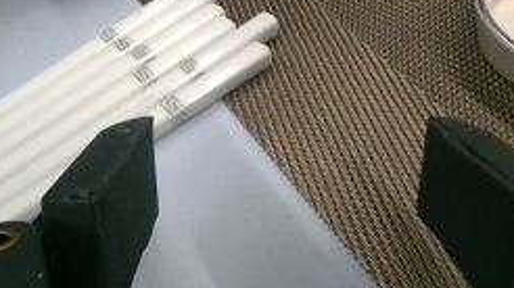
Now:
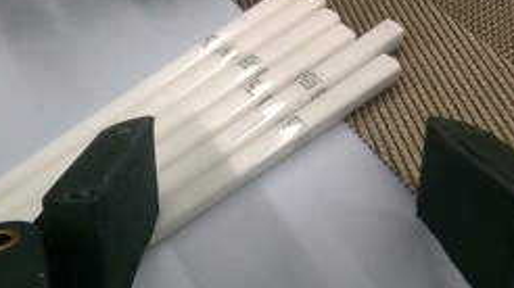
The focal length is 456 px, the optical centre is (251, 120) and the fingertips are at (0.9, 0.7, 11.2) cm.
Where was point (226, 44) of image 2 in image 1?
[121, 36]
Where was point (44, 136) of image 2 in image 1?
out of view
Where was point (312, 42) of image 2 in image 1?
[196, 33]
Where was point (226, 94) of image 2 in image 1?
[117, 80]
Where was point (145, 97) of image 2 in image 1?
[47, 83]
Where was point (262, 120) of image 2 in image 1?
[145, 101]
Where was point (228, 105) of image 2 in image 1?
[118, 89]
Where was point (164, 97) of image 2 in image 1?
[63, 83]
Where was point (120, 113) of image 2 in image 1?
[22, 99]
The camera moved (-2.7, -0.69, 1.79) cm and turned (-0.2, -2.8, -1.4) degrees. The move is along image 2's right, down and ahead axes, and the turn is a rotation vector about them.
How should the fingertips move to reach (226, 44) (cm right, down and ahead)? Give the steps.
Match in image 1: (121, 36)
Lens distortion: small
Corrected for the turn = (121, 36) rotated by (0.2, 2.8, 1.4) degrees = (147, 33)
Parallax in x = 147 - 226 = -79 px
Pixels from centre = 147 - 251 = -104 px
Depth = (focal length * move right - pixels from centre * move ahead) / parallax = (456 * (-2.7) - (-104) * 1.79) / (-79) = (-1231.2 - (-186.16)) / (-79) = -1045.04 / (-79) = 13.2 cm
Right of the camera = (x - centre x) * depth / focal length = (226 - 251) * 13.2 / 456 = -0.7 cm
Down from the camera = (y - centre y) * depth / focal length = (44 - 120) * 13.2 / 456 = -2.2 cm
From the fingertips = (right, down, depth) - fingertips = (-0.7, -2.2, 13.2) - (0.9, 0.7, 11.2) = (-1.6, -2.9, 2.0) cm
Between the fingers? no
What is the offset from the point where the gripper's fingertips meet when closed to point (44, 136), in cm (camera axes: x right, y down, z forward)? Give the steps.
Match in image 1: out of view, so can't triangulate
Estimated depth: about 12.9 cm
Right of the camera = (x - centre x) * depth / focal length = (44 - 251) * 12.9 / 456 = -5.9 cm
Down from the camera = (y - centre y) * depth / focal length = (136 - 120) * 12.9 / 456 = 0.5 cm
From the fingertips = (right, down, depth) - fingertips = (-5.9, 0.5, 12.9) - (0.9, 0.7, 11.2) = (-6.8, -0.2, 1.7) cm
Between the fingers? no
